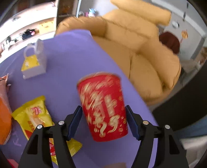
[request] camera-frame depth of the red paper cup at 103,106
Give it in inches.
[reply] 3.4 in
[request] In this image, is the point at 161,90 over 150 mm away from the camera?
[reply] yep
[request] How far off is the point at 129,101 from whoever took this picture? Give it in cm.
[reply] 16.4 cm
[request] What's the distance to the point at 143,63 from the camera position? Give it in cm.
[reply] 35.1 cm
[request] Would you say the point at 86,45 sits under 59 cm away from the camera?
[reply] yep
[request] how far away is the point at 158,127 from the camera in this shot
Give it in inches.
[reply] 2.6 in
